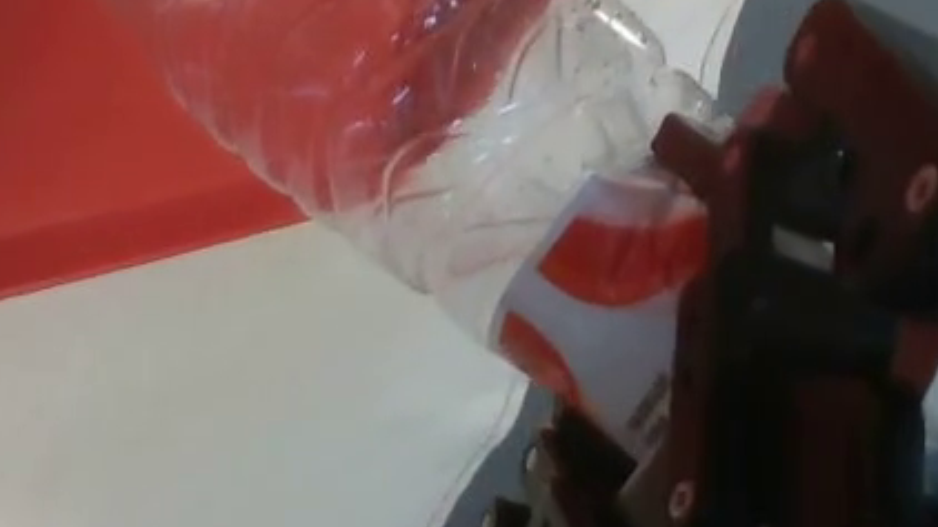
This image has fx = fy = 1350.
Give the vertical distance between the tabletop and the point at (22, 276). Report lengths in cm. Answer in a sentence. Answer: It's 1.7 cm up.
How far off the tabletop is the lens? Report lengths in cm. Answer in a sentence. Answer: The camera is at 22.9 cm.
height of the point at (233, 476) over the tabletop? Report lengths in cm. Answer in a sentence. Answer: Its height is 0.0 cm.
